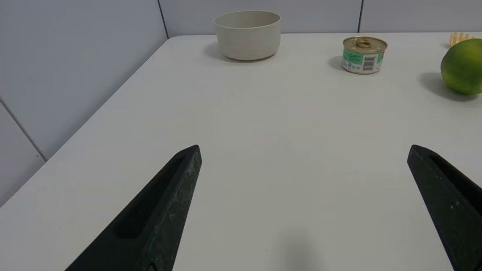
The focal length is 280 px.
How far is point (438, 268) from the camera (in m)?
0.190
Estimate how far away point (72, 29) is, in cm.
33.7
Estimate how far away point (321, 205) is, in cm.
23.6
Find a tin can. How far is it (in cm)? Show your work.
Pixel: (364, 47)
Opposite edges: (342, 53), (383, 56)
Apparent span = √((383 − 342)² + (56 − 53)²) = 41 px
Physical span ≈ 5.9 cm
Distance = focal length × physical span ÷ apparent span = 280 × 5.9 ÷ 41 = 40.3 cm
